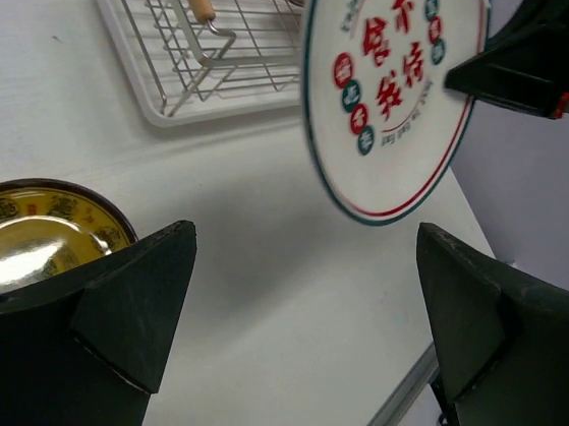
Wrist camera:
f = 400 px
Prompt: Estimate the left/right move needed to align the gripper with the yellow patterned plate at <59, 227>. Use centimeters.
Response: left: 21.1

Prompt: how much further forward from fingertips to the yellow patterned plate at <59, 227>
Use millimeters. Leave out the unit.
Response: 99

